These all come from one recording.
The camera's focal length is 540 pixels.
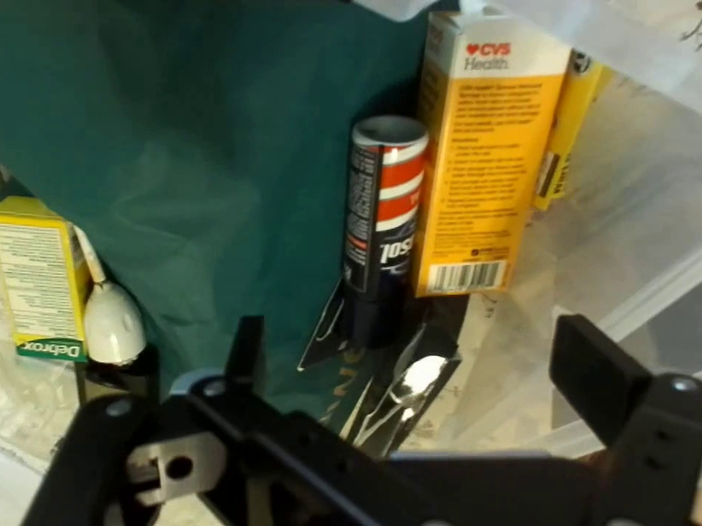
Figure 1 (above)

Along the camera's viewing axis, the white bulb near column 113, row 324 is 0.315m out.
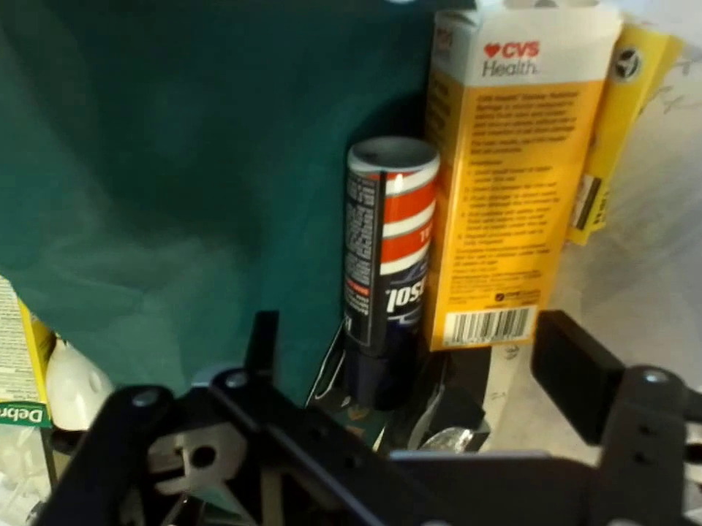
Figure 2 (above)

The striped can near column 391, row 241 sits 0.213m from the camera.
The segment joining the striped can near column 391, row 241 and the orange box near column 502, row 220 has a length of 0.043m.
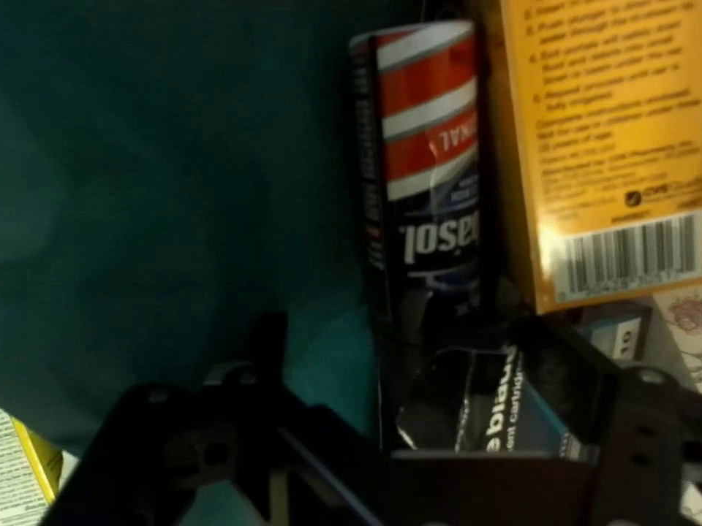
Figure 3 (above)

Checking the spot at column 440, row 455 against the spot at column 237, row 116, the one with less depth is the spot at column 440, row 455.
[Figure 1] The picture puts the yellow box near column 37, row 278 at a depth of 0.303m.
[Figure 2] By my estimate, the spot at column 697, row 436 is 0.120m from the camera.
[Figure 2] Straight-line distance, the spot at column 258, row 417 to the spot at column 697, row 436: 0.094m.
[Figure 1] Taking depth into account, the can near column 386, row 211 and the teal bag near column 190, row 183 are 0.096m apart.
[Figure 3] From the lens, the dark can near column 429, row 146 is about 0.131m away.
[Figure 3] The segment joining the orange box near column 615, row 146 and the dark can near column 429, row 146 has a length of 0.043m.
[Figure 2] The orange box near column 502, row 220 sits 0.213m from the camera.
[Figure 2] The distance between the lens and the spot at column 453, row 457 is 0.096m.
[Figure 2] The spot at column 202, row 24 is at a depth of 0.147m.
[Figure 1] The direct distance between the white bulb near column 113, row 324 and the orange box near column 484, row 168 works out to 0.228m.
